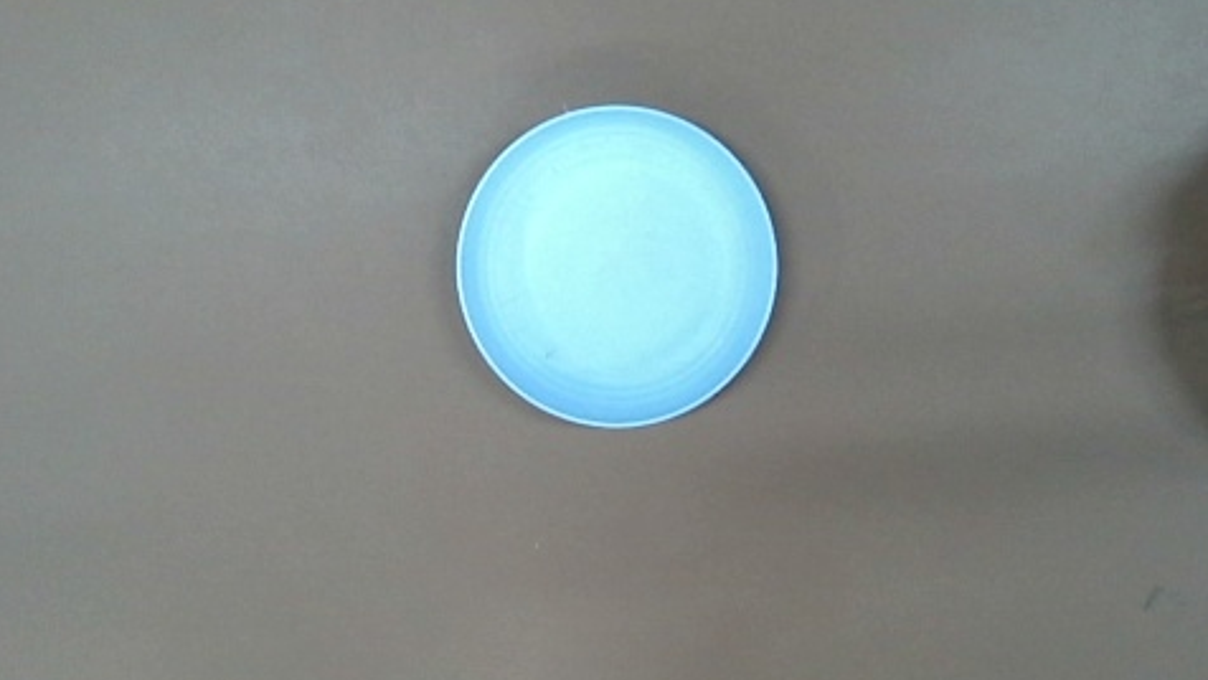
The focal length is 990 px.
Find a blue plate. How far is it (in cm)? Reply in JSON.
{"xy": [620, 270], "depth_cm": 62.5}
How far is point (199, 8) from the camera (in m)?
0.62
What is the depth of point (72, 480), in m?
0.68
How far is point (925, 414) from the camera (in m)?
0.64
